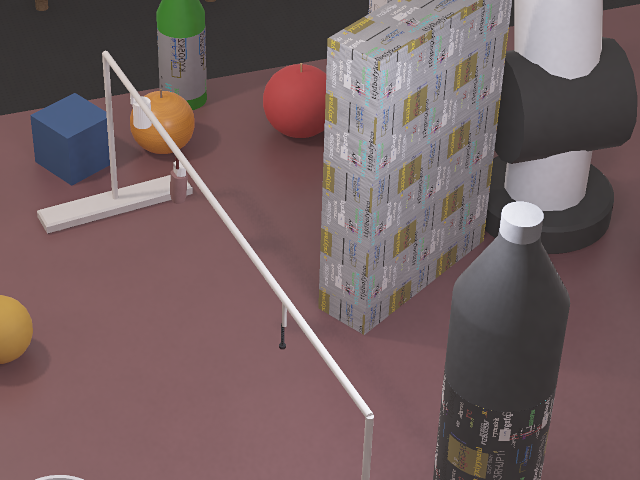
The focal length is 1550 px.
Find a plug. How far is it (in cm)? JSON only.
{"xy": [178, 184], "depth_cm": 139.1}
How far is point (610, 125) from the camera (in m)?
1.503
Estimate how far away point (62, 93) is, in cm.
321.7
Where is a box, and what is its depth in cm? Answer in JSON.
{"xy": [407, 150], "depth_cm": 137.8}
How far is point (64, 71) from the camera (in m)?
3.283
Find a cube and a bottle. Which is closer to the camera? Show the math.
Cube: at (71, 138), depth ≈ 160.6 cm
Bottle: at (502, 357), depth ≈ 114.1 cm
Compare the depths: 114.1 < 160.6
Answer: bottle
